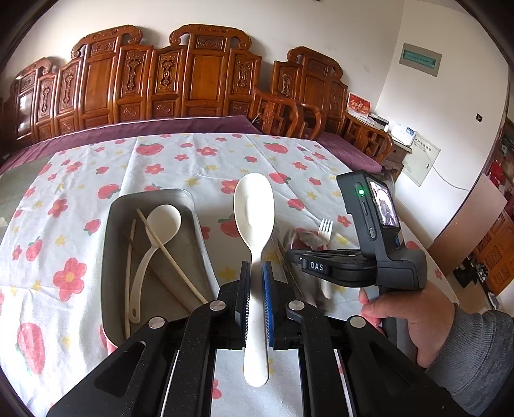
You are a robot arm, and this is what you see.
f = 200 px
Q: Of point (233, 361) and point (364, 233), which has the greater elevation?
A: point (364, 233)
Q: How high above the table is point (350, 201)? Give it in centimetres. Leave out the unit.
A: 14.8
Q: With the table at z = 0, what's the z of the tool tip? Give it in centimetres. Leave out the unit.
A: 11.7
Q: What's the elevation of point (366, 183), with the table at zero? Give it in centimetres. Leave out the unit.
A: 17.0
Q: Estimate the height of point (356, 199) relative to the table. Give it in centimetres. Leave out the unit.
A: 15.3
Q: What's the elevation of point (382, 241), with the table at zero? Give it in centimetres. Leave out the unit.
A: 14.6
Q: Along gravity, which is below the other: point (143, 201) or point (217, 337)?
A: point (143, 201)
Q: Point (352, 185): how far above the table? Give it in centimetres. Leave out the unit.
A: 16.0
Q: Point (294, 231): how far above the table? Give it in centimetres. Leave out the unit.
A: 0.0
